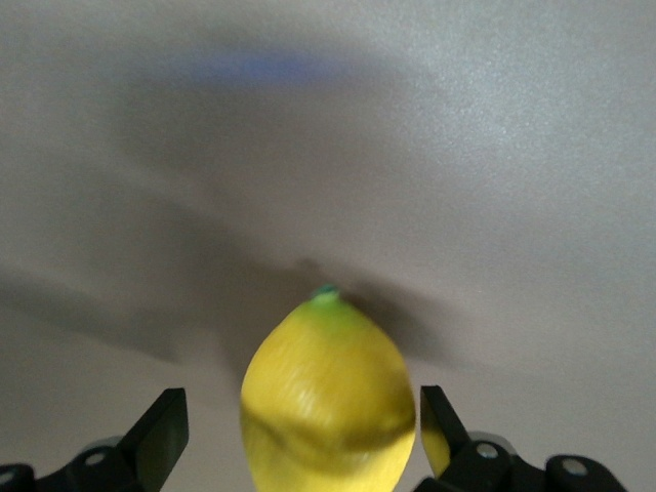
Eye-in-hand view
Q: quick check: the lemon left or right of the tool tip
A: right
